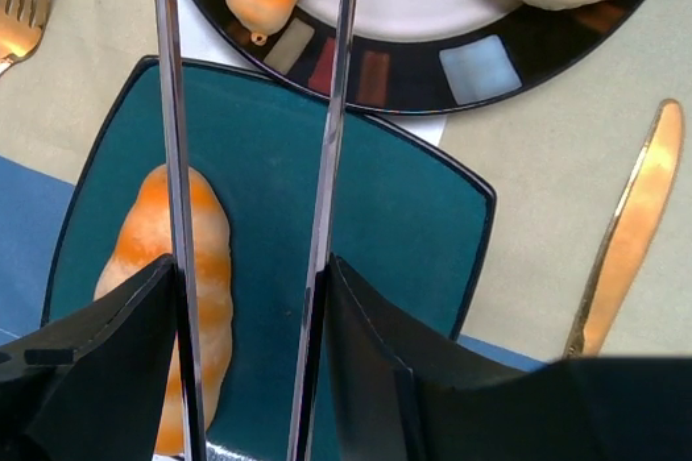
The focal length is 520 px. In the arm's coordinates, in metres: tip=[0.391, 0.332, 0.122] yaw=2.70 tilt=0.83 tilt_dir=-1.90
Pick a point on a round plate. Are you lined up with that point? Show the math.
Round plate: at (447, 44)
Going straight down, the gripper lands at: (283, 235)
Error right in the image ≈ 0.070 m
Error up in the image ≈ 0.085 m
Image right, in the arm's axes = (cos(yaw), sin(yaw)) = (cos(2.70), sin(2.70)) = (-0.904, 0.427)
Image up, in the arm's axes = (-sin(yaw), cos(yaw)) = (-0.427, -0.904)
Move = error right × image right + error up × image up = 0.070 × (-0.904, 0.427) + 0.085 × (-0.427, -0.904) = (-0.100, -0.047) m
New position = tip + move = (0.391, 0.332) + (-0.100, -0.047) = (0.291, 0.285) m
Distance to move = √((-0.100)² + (-0.047)²) = 0.110 m
Lined up (within 0.02 m)? 0.110 ≥ 0.02, so no
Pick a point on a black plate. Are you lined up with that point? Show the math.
Black plate: at (400, 78)
Going straight down, the gripper lands at: (283, 235)
Error right in the image ≈ 0.050 m
Error up in the image ≈ 0.070 m
Image right, in the arm's axes = (cos(yaw), sin(yaw)) = (cos(2.70), sin(2.70)) = (-0.904, 0.427)
Image up, in the arm's axes = (-sin(yaw), cos(yaw)) = (-0.427, -0.904)
Move = error right × image right + error up × image up = 0.050 × (-0.904, 0.427) + 0.070 × (-0.427, -0.904) = (-0.075, -0.042) m
New position = tip + move = (0.391, 0.332) + (-0.075, -0.042) = (0.316, 0.290) m
Distance to move = √((-0.075)² + (-0.042)²) = 0.086 m
Lined up (within 0.02 m)? 0.086 ≥ 0.02, so no
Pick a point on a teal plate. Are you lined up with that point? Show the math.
Teal plate: at (411, 210)
Going straight down, the gripper lands at: (283, 235)
Error right in the image ≈ 0.057 m
Error up in the image ≈ 0.014 m
Image right, in the arm's axes = (cos(yaw), sin(yaw)) = (cos(2.70), sin(2.70)) = (-0.904, 0.427)
Image up, in the arm's axes = (-sin(yaw), cos(yaw)) = (-0.427, -0.904)
Move = error right × image right + error up × image up = 0.057 × (-0.904, 0.427) + 0.014 × (-0.427, -0.904) = (-0.058, 0.012) m
New position = tip + move = (0.391, 0.332) + (-0.058, 0.012) = (0.333, 0.344) m
Distance to move = √((-0.058)² + 0.012²) = 0.059 m
Lined up (within 0.02 m)? 0.059 ≥ 0.02, so no
